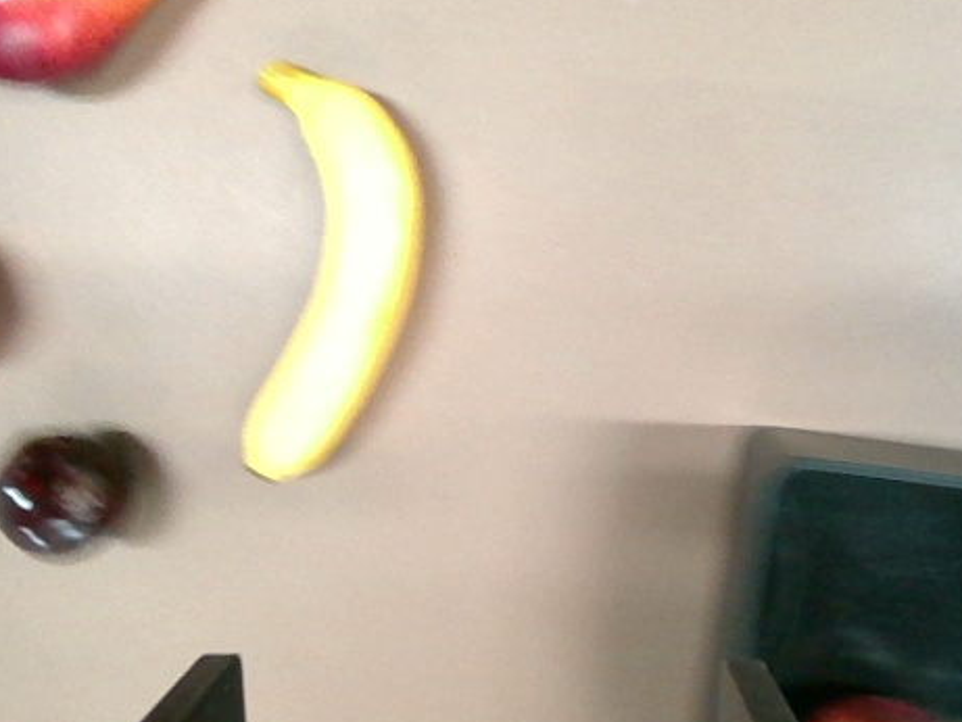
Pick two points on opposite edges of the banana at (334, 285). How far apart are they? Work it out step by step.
Physical size ~ 16.6 cm
Endpoints: (326, 460), (344, 85)
Apparent size = sqrt((344 - 326)**2 + (460 - 85)**2) = 375 px
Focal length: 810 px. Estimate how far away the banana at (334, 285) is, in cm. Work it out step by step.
Distance from the camera = focal length * physical size / apparent size = 810 * 16.6 / 375 = 35.9 cm
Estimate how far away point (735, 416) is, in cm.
37.5
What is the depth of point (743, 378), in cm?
37.1
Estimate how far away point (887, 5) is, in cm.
33.9
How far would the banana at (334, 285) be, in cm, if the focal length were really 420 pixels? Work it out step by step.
Distance from the camera = focal length * physical size / apparent size = 420 * 16.6 / 375 = 18.6 cm
